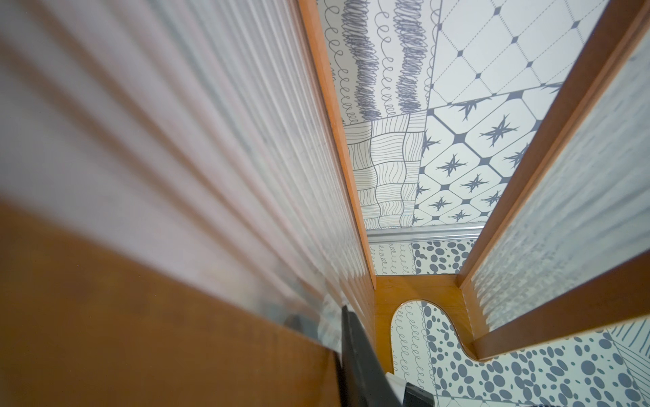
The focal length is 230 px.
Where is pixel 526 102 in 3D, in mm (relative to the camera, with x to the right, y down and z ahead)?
(287, -123, 317)

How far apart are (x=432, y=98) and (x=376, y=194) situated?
23.1 centimetres

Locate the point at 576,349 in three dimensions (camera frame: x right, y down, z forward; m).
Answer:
(0.508, 0.283, 0.452)

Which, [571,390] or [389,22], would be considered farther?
[571,390]

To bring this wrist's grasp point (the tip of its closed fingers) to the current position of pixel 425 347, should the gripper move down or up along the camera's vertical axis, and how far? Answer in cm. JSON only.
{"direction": "down", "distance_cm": 26.6}

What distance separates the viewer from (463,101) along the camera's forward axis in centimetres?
31.9

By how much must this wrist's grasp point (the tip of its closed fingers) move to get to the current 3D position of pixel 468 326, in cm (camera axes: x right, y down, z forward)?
(19.4, 10.8, 20.5)

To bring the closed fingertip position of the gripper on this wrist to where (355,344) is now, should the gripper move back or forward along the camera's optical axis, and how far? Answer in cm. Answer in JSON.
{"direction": "back", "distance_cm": 2.0}

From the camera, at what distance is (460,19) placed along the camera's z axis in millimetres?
242

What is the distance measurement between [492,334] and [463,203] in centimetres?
34.8

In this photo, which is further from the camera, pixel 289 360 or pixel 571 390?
pixel 571 390

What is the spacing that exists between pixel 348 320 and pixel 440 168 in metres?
0.42

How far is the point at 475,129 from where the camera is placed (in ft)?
1.18

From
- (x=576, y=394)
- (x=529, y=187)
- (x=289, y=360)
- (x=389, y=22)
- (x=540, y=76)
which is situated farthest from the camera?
(x=576, y=394)

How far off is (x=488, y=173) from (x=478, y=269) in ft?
0.86

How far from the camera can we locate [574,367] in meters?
0.44

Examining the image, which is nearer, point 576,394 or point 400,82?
point 400,82

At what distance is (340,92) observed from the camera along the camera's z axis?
31.4 centimetres

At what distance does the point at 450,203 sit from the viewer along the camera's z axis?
532 mm

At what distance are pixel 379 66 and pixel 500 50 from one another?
137 millimetres

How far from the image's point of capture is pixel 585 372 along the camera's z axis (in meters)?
0.43

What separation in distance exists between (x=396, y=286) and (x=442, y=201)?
26.8cm

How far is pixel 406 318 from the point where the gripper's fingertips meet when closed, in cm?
55.0

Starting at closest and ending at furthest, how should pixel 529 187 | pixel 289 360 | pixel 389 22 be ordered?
pixel 289 360 → pixel 529 187 → pixel 389 22

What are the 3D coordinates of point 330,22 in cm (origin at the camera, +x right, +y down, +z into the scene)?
(1.1, -17.8, 24.9)

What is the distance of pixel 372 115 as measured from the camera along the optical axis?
1.123 feet

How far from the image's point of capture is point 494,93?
0.31 m
